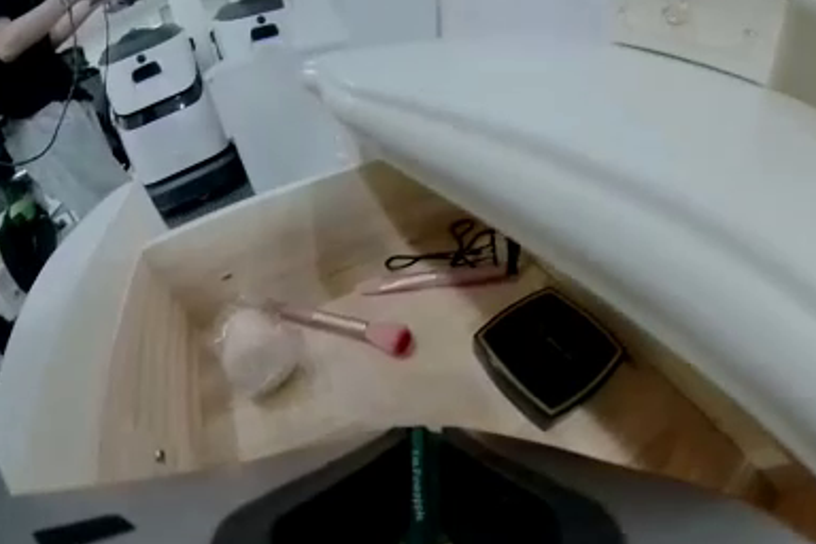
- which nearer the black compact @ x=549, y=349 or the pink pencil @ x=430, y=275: black compact
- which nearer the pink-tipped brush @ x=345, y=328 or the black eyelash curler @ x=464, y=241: pink-tipped brush
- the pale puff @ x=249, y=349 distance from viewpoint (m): 0.159
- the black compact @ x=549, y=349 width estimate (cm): 6.5
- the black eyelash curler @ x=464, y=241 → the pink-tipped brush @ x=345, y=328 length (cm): 10.7
